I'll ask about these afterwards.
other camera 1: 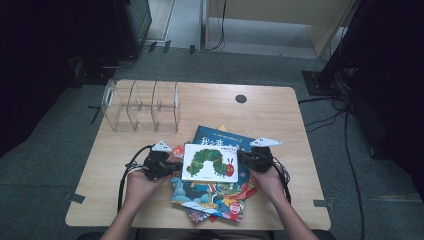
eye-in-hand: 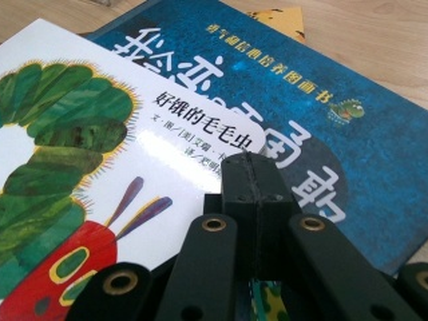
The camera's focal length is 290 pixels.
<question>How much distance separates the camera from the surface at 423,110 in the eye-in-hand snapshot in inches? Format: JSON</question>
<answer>{"answer_in": 5}</answer>
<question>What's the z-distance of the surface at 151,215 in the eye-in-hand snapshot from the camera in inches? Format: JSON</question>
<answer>{"answer_in": 4}</answer>
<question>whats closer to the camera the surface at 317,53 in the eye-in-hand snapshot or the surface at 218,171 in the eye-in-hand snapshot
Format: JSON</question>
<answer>{"answer": "surface at 218,171 in the eye-in-hand snapshot"}</answer>
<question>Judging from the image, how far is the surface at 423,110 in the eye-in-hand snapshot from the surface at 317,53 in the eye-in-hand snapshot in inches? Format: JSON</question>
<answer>{"answer_in": 2}</answer>
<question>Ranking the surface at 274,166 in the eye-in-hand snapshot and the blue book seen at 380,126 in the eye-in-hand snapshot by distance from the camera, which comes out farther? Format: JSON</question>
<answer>{"answer": "blue book seen at 380,126 in the eye-in-hand snapshot"}</answer>
